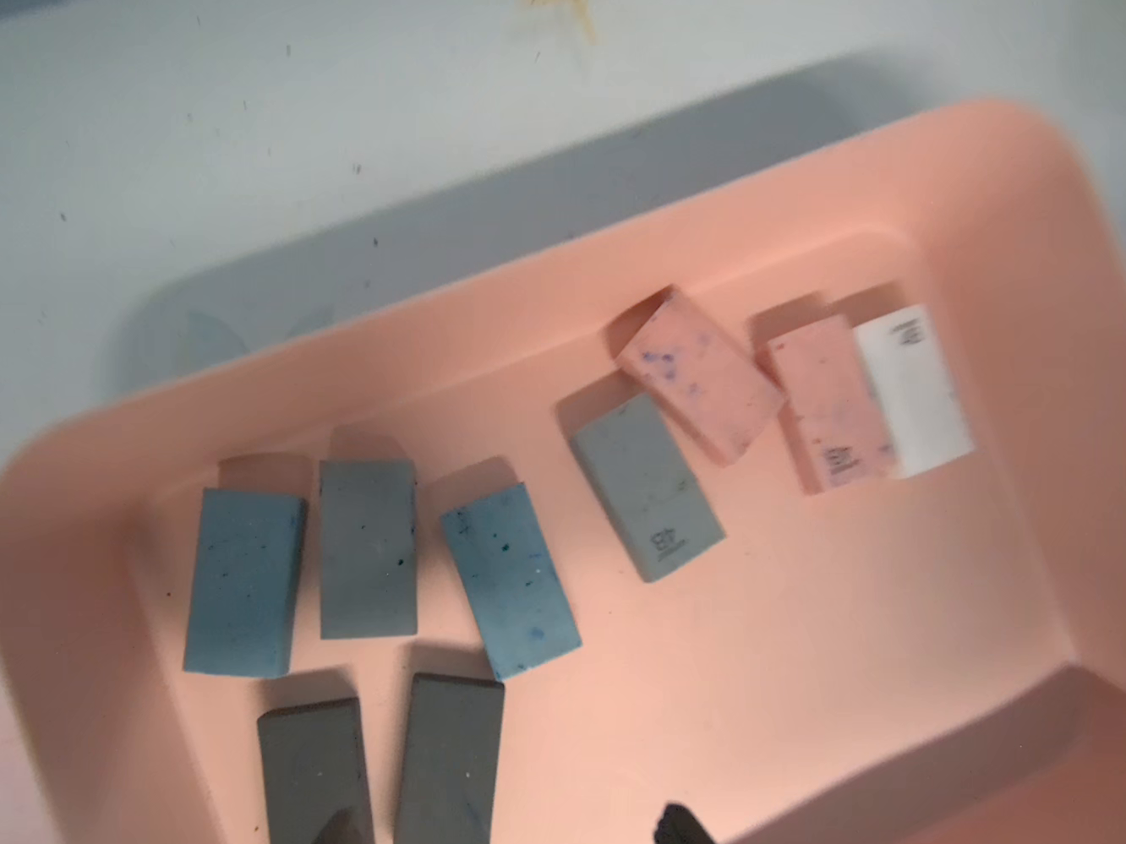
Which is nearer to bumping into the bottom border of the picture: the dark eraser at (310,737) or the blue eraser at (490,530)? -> the dark eraser
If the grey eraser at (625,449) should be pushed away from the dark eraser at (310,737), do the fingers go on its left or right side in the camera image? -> left
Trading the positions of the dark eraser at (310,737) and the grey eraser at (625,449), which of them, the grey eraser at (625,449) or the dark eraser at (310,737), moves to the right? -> the dark eraser
